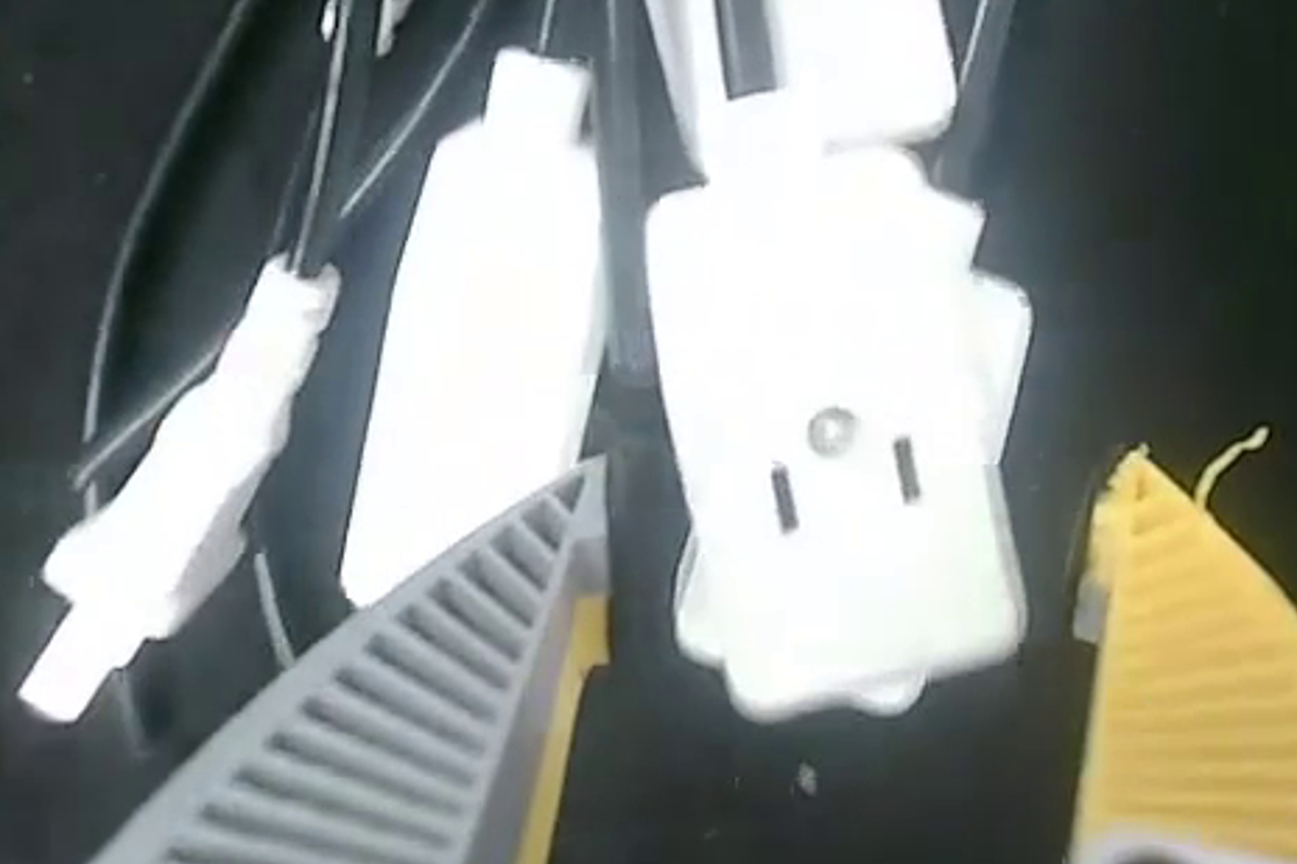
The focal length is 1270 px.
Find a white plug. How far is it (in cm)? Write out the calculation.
Pixel: (143, 560)
Opposite edges: (144, 460), (242, 534)
Span in pixels = sqrt((242 - 144)**2 + (534 - 460)**2) = 123 px
Physical span ~ 1.3 cm
Depth = focal length * physical span / span in pixels = 1270 * 1.3 / 123 = 13.4 cm
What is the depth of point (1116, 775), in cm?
8.9
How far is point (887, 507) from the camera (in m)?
0.118
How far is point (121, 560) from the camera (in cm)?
13.2
